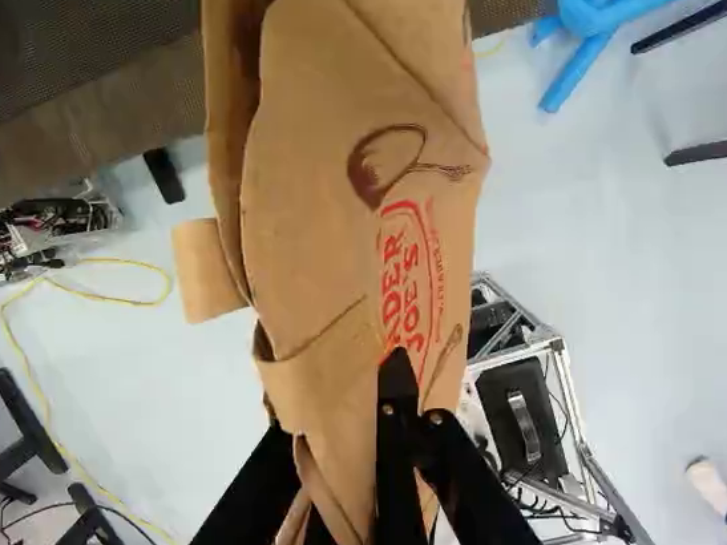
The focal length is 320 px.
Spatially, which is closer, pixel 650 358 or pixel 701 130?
pixel 701 130

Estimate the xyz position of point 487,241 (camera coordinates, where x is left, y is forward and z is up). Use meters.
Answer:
(-0.423, 1.097, 0.104)

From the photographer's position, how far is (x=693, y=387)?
1.158m

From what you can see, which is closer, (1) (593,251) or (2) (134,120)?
(2) (134,120)

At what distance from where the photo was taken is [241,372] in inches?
51.01

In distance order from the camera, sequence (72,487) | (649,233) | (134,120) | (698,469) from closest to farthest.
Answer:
(134,120) < (649,233) < (698,469) < (72,487)

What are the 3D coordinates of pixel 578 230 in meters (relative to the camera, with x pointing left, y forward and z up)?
(-0.719, 1.064, 0.138)

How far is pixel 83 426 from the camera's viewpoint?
1429mm

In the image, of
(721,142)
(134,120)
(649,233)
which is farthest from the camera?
(649,233)

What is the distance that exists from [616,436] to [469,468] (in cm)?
161.1

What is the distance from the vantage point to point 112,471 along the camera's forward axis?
1485mm

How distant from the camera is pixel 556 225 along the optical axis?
106.6 cm

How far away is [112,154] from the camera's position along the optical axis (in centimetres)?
48.0

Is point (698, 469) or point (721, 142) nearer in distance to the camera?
point (721, 142)

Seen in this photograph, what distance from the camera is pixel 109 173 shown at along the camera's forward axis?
1139 millimetres

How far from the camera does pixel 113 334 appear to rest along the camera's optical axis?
129.6cm

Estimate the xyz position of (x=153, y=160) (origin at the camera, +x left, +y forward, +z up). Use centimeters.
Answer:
(70.6, 107.7, 37.5)

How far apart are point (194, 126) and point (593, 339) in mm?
1360

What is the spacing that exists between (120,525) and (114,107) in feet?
6.968

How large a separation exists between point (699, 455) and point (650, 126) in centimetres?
130.9

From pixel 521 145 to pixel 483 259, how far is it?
38.0 centimetres

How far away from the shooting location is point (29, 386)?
1398 millimetres

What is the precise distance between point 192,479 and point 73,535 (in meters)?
0.659
